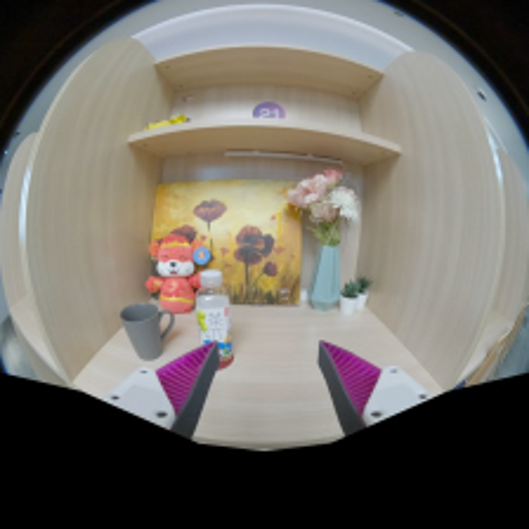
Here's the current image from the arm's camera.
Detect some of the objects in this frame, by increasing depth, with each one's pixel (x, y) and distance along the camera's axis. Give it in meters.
1. gray mug: [140, 322]; 0.312 m
2. clear plastic bottle: [213, 317]; 0.336 m
3. pink and white flowers: [322, 197]; 0.521 m
4. red plush bear: [175, 279]; 0.549 m
5. small potted plant: [350, 291]; 0.587 m
6. blue vase: [324, 286]; 0.595 m
7. small potted plant: [362, 282]; 0.621 m
8. poppy flower painting: [253, 234]; 0.634 m

